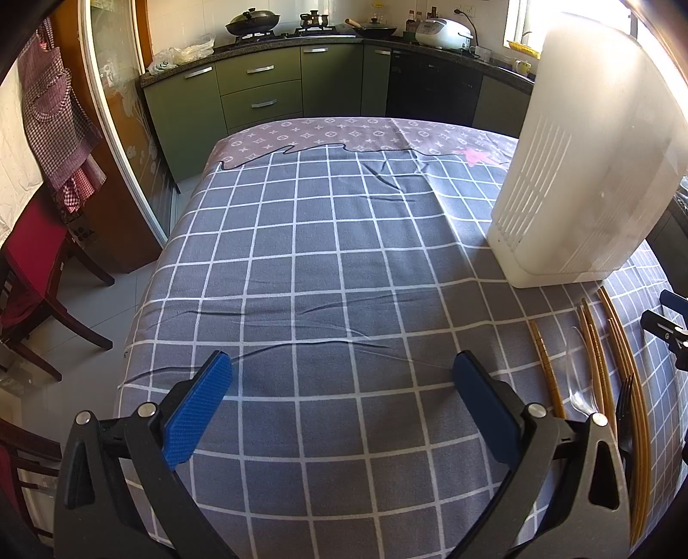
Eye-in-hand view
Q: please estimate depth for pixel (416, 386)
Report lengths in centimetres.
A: 10.8 cm
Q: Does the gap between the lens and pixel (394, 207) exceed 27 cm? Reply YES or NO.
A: NO
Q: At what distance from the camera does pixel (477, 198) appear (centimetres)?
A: 19.0 cm
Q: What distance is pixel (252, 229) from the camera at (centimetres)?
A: 16.4 cm
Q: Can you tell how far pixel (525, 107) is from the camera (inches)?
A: 22.6 in
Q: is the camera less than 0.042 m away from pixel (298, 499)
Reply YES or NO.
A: NO
